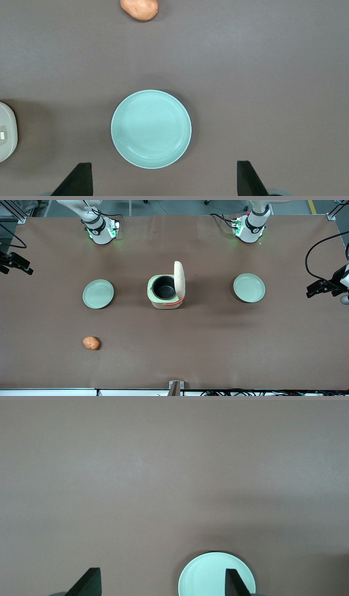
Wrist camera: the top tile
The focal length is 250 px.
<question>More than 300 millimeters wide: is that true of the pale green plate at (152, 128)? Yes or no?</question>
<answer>no</answer>
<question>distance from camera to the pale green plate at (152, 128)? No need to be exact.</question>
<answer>62 centimeters</answer>
